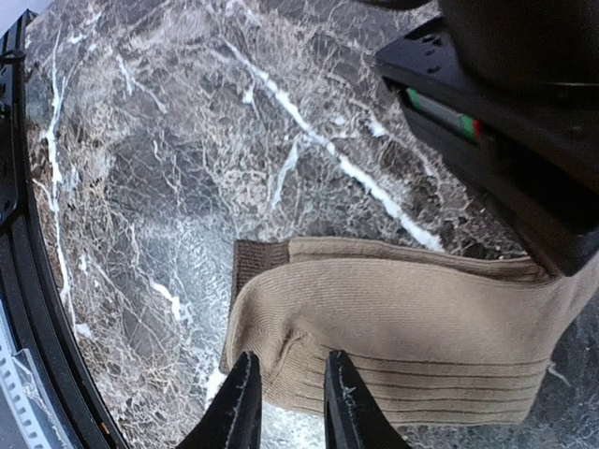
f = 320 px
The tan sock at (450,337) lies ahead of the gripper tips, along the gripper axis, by 2.4 cm.
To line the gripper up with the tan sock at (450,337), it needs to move 6.6 cm right.
